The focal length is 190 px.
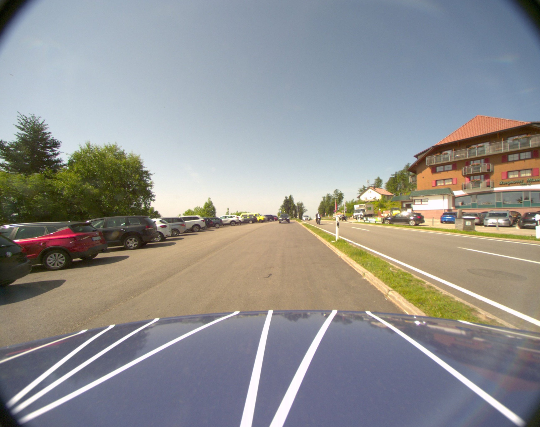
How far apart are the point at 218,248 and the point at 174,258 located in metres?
2.13

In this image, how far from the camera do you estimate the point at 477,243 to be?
938cm

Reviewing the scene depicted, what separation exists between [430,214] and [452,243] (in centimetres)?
3908

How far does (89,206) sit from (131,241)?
853cm

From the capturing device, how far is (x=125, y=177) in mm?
18322

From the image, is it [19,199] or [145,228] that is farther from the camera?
[19,199]

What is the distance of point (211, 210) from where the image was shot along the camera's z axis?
34.3 meters

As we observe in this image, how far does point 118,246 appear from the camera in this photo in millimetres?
9161

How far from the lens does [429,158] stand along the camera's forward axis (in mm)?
40604

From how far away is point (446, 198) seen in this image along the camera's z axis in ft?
123

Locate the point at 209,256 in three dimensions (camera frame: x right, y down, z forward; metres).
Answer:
(-2.45, 1.63, 7.50)

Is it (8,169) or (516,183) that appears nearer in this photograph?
(8,169)

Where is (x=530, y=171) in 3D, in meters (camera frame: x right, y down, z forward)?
(41.89, -7.05, 30.66)

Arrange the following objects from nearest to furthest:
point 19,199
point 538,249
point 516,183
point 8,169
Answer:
1. point 538,249
2. point 19,199
3. point 8,169
4. point 516,183

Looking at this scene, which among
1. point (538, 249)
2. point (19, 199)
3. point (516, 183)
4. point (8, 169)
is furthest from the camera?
point (516, 183)

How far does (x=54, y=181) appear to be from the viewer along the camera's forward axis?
13531mm

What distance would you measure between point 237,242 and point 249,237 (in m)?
1.95

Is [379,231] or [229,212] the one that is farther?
[229,212]

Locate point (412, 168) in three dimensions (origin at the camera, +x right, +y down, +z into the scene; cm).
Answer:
(3146, -1055, 4218)

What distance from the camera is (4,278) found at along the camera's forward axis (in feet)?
12.9

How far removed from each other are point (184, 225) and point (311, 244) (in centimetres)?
1056

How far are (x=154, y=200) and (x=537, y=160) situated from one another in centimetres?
5611

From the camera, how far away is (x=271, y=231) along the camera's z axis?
57.8 feet
